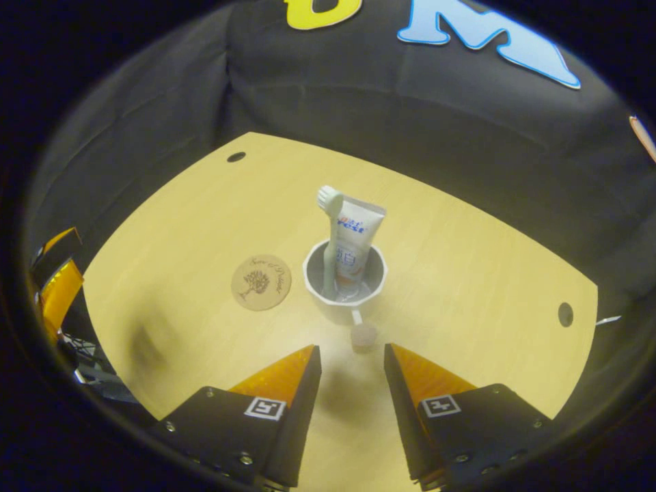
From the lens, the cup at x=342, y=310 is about 19.9 centimeters away.
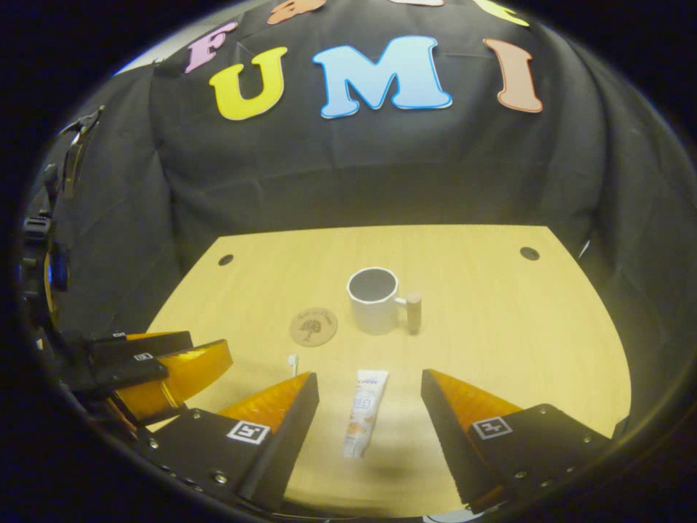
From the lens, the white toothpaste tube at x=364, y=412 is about 26.0 centimeters away.
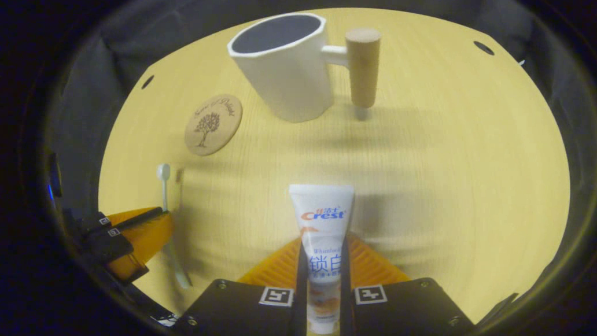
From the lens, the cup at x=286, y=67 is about 11.3 centimeters away.
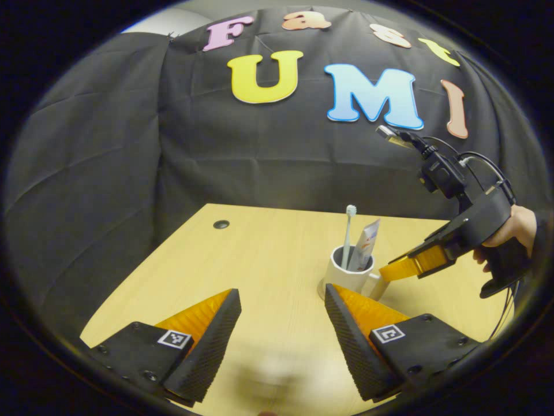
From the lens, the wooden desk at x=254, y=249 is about 50.0 centimeters away.
